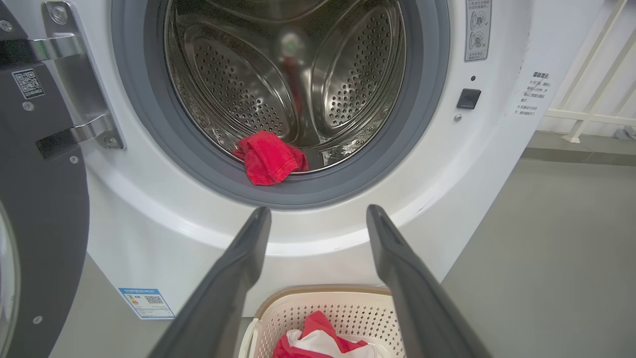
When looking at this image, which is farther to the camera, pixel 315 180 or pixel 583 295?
pixel 583 295

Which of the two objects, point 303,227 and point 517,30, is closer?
point 517,30

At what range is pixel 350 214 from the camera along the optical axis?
1.232 feet

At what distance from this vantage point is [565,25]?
209mm

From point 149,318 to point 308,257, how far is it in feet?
1.066

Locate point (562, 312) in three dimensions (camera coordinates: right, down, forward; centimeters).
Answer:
(63.7, 31.6, 59.4)

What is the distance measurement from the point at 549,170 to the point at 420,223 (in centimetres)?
125.8

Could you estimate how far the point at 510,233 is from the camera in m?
0.805

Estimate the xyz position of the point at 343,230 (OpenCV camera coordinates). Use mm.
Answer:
(41, 64, 389)

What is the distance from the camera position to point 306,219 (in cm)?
37.9

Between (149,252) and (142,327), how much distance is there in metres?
0.211

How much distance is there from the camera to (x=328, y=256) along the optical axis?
1.340 feet

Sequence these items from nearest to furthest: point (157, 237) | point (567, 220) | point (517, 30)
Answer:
1. point (517, 30)
2. point (157, 237)
3. point (567, 220)

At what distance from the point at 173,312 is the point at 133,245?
178 mm

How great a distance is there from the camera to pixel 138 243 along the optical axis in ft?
1.088

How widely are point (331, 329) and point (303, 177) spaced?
1.008 feet

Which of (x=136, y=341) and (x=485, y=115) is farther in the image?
(x=136, y=341)

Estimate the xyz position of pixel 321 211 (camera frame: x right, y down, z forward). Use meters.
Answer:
(0.006, 0.031, 0.374)

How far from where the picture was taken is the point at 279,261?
39.9 centimetres

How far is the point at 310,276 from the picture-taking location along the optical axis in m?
0.429

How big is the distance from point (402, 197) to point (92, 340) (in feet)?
1.929

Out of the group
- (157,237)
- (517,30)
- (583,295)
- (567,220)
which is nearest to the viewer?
(517,30)

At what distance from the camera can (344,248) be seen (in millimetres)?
397
